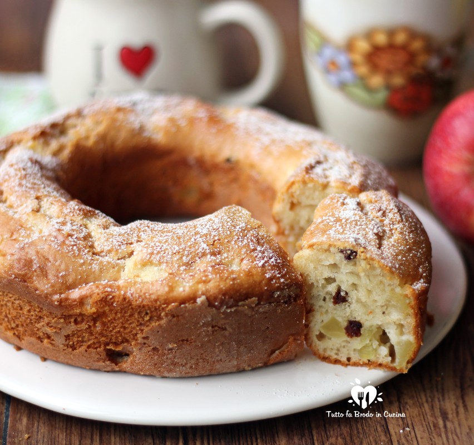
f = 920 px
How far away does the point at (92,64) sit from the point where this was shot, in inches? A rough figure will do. 22 inches
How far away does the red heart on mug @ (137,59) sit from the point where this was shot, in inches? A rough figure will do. 22 inches
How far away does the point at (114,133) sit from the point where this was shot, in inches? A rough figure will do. 20 inches
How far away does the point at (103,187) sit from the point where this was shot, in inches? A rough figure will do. 20 inches
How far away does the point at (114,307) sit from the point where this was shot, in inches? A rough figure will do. 16 inches
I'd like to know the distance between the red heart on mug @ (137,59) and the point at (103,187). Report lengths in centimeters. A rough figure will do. 10 centimeters
